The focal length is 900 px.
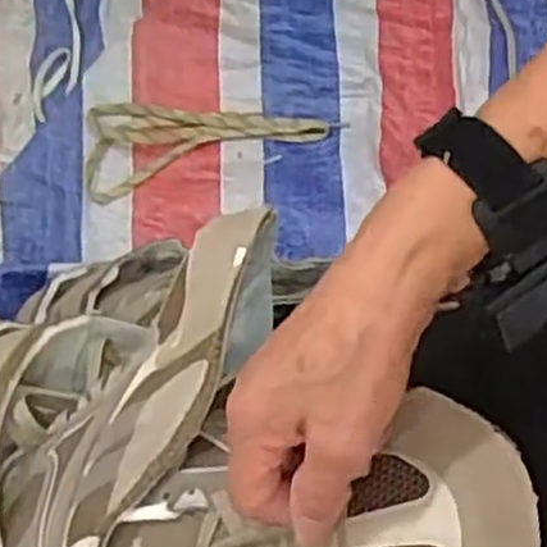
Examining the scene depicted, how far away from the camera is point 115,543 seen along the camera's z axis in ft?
1.375

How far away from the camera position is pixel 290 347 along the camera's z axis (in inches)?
13.55

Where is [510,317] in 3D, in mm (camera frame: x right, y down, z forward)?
(97, 18, 363)

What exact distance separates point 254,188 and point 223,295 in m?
0.383

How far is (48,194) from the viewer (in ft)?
2.637

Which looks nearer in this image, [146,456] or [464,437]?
[464,437]

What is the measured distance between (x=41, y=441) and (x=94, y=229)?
0.361m

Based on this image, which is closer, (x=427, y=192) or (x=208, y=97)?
(x=427, y=192)

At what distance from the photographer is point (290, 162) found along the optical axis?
82.1 centimetres

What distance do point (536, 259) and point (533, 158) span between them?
0.052m

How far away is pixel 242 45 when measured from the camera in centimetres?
84.5

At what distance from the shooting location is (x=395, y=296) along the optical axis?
0.326 metres

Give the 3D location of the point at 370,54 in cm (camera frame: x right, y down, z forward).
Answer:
(9.2, -20.5, 84.7)

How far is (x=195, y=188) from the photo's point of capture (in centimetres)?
81.7

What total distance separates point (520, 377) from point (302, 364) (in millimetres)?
146

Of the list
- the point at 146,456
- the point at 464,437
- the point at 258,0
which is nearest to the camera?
the point at 464,437

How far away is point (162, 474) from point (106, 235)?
1.391ft

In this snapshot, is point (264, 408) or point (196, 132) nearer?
point (264, 408)

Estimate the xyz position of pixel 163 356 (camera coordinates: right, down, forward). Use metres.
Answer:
(-0.054, 0.041, 0.448)

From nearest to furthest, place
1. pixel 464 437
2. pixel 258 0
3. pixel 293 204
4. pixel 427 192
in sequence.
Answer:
pixel 427 192, pixel 464 437, pixel 293 204, pixel 258 0

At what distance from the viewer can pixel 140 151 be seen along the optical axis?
2.702 ft

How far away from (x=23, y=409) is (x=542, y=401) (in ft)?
0.858

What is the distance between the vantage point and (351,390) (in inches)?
12.93
